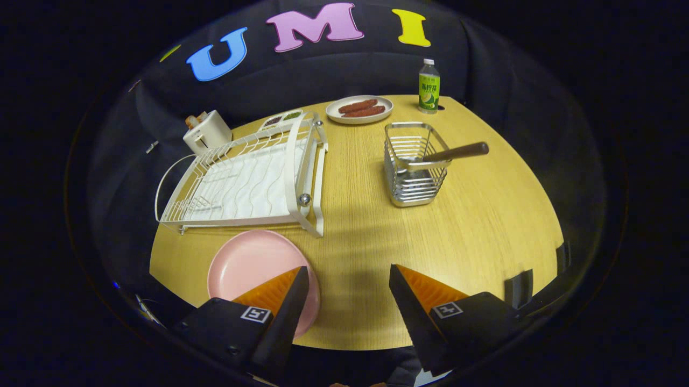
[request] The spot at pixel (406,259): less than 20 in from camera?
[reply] Yes
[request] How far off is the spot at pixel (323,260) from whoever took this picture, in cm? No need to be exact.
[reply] 22 cm
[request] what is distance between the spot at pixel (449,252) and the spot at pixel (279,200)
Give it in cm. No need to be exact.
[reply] 28 cm
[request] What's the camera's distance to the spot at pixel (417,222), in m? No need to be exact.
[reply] 0.23 m
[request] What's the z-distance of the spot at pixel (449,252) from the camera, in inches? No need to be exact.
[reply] 8 in
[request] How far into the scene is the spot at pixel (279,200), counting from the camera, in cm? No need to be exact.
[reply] 29 cm
